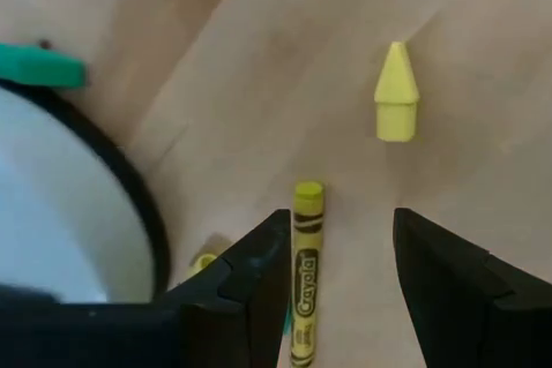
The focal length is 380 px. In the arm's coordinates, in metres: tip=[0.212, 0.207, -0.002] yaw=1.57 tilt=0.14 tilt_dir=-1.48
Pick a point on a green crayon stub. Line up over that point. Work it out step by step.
Green crayon stub: pixel (28, 67)
Spot straight below the gripper: (347, 222)
Offset right in the picture ≈ -0.082 m
Offset up in the picture ≈ 0.047 m
Picture right, in the arm's axes = (cos(yaw), sin(yaw)) = (cos(1.57), sin(1.57)) = (0.001, 1.000)
Picture up, in the arm's axes = (-sin(yaw), cos(yaw)) = (-1.000, 0.001)
Move = offset right × picture right + offset up × picture up = -0.082 × (0.001, 1.000) + 0.047 × (-1.000, 0.001) = (-0.047, -0.082) m
Goal = tip + move = (0.212, 0.207) + (-0.047, -0.082) = (0.165, 0.125) m
Distance to move = √((-0.047)² + (-0.082)²) = 0.095 m
Lined up to begin with (within 0.02 m)? 0.095 ≥ 0.02, so no
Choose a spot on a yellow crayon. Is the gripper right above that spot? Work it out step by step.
Yellow crayon: pixel (306, 279)
Spot straight below the gripper: (347, 222)
Offset right in the picture ≈ -0.013 m
Offset up in the picture ≈ -0.020 m
Picture right, in the arm's axes = (cos(yaw), sin(yaw)) = (cos(1.57), sin(1.57)) = (0.001, 1.000)
Picture up, in the arm's axes = (-sin(yaw), cos(yaw)) = (-1.000, 0.001)
Move = offset right × picture right + offset up × picture up = -0.013 × (0.001, 1.000) + (-0.020) × (-1.000, 0.001) = (0.020, -0.013) m
Goal = tip + move = (0.212, 0.207) + (0.020, -0.013) = (0.232, 0.194) m
Distance to move = √(0.020² + (-0.013)²) = 0.024 m
Lined up (within 0.02 m)? 0.024 ≥ 0.02, so no
